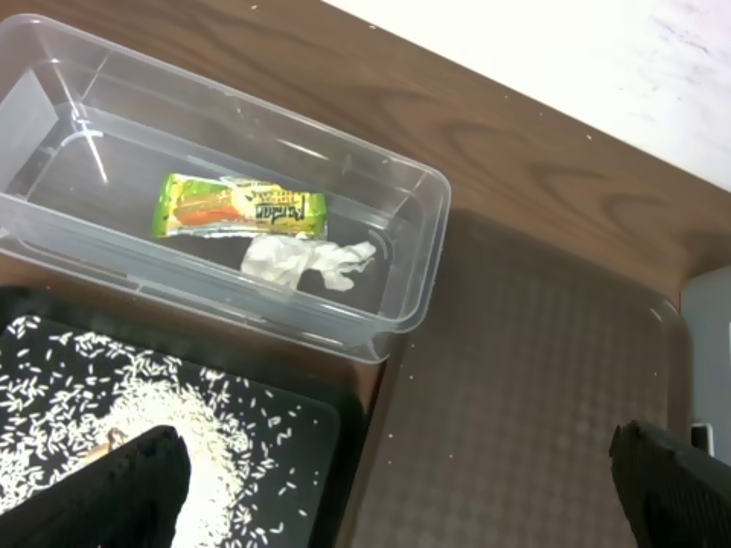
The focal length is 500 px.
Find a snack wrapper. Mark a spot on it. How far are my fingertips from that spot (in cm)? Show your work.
Where the fingertips would meet: pixel (391, 449), depth ≈ 9.5 cm
Snack wrapper: pixel (229, 206), depth ≈ 40.9 cm
Forward = object depth − fingertip depth = 40.9 − 9.5 = 31.4 cm
Right of the fingertips ≈ -13.7 cm
Down from the fingertips ≈ -9.0 cm
Total distance = √(forward² + right² + down²) = √(31.4² + (-13.7)² + (-9.0)²) = 35.4 cm
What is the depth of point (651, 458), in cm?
8.8
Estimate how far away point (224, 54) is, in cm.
48.5
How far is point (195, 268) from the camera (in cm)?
31.8
